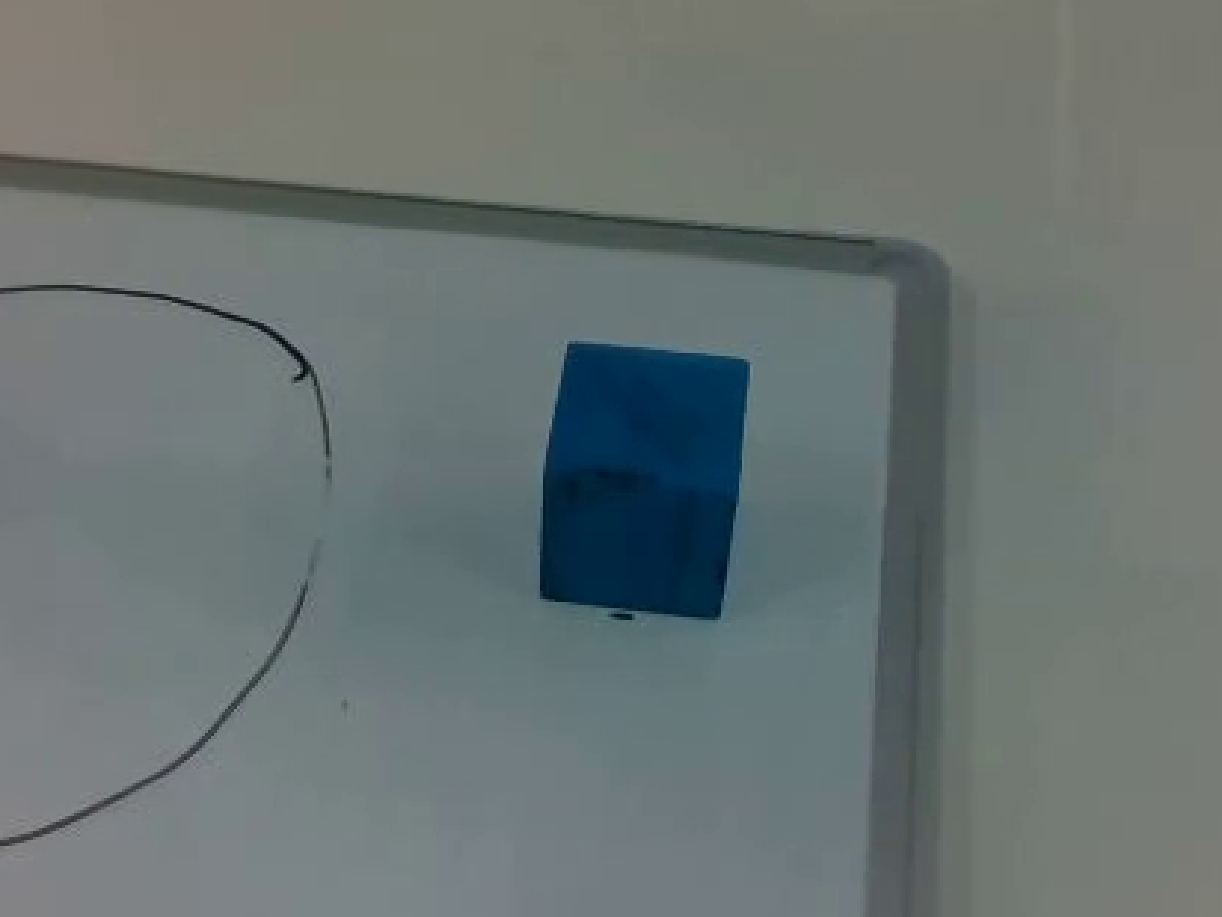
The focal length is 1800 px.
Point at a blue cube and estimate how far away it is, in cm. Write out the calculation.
Pixel: (642, 479)
Opposite edges: (625, 612), (657, 350)
Span in the image = √((657 − 625)² + (612 − 350)²) = 264 px
Physical span ≈ 7.0 cm
Depth = focal length × physical span ÷ span in the image = 1800 × 7.0 ÷ 264 = 47.7 cm
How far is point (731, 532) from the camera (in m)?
0.453
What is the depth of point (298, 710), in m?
0.458
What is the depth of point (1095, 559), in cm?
50.1
